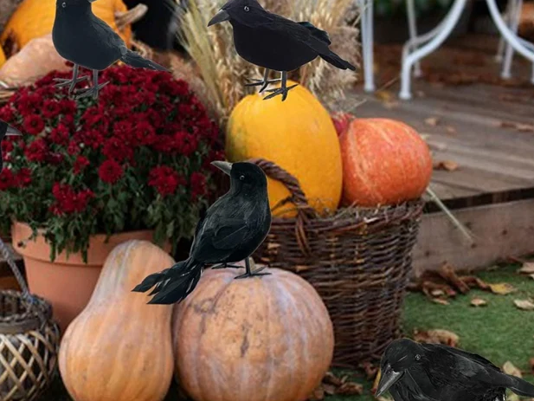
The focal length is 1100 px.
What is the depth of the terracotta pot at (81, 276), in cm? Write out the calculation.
Opposite edges: (11, 237), (152, 237)
Real span ≈ 34.2 cm
Apparent span = 152 - 11 = 141 px
Distance = focal length · real span / apparent span = 1100 · 34.2 / 141 = 266.8 cm
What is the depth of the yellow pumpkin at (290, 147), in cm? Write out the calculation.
Opposite edges: (291, 88), (290, 215)
Real span ≈ 29.9 cm
Apparent span = √((291 - 290)² + (215 - 88)²) = 127 px
Distance = focal length · real span / apparent span = 1100 · 29.9 / 127 = 259.0 cm
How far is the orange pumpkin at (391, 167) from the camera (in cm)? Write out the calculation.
Opposite edges: (342, 162), (432, 162)
Real span ≈ 22.4 cm
Apparent span = 432 - 342 = 90 px
Distance = focal length · real span / apparent span = 1100 · 22.4 / 90 = 273.8 cm
